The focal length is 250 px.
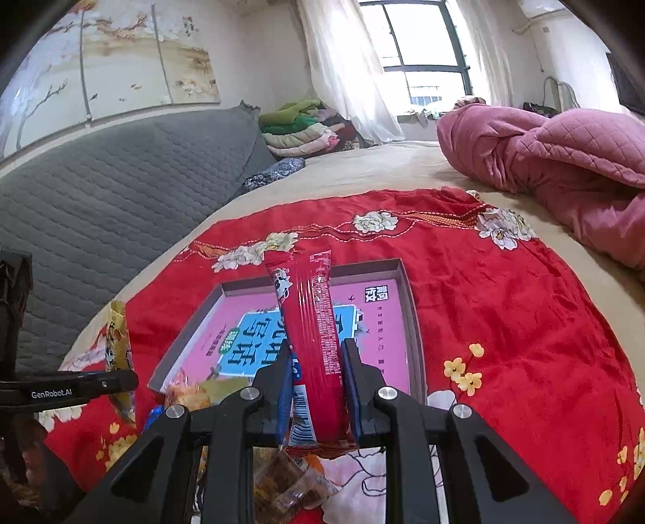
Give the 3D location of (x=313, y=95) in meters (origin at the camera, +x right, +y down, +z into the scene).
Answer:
(-0.063, -2.004, 2.108)

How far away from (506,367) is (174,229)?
1038 mm

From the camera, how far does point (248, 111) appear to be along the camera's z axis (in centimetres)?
152.6

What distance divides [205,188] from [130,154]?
1.415 feet

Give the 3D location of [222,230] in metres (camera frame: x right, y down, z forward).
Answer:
(-0.296, -0.157, 0.702)

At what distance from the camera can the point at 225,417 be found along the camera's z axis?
0.213 feet

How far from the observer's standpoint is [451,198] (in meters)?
0.452

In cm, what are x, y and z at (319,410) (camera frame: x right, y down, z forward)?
(0.0, 5.4, 9.5)

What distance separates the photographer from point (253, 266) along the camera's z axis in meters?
0.484

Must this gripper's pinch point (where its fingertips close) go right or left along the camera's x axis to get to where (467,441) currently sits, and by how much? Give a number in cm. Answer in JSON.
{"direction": "right", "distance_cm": 4.1}

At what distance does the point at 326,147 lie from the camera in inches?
65.77

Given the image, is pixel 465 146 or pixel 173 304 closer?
pixel 173 304

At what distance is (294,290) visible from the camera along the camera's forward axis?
0.398ft

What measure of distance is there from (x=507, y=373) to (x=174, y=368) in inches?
15.34

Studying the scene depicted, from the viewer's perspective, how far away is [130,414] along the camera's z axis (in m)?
0.154

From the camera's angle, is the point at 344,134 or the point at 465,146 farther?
the point at 344,134

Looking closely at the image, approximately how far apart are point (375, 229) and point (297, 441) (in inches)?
16.97

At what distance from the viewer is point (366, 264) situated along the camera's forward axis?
0.344 m

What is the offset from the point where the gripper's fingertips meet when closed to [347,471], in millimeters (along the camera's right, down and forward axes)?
(21, 112, 23)

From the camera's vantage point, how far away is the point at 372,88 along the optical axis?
1905mm

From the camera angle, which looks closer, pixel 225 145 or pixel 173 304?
pixel 173 304

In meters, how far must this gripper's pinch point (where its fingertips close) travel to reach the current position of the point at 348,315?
0.180

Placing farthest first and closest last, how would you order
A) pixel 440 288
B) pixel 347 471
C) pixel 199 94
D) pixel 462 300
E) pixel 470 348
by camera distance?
pixel 199 94 > pixel 440 288 > pixel 462 300 > pixel 470 348 > pixel 347 471

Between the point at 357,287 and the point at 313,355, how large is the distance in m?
0.250

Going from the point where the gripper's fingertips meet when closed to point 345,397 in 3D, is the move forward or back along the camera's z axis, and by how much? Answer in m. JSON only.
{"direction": "back", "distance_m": 0.033}

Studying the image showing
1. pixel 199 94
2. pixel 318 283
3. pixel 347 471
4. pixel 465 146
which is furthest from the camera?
pixel 199 94

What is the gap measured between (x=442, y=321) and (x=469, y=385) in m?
0.086
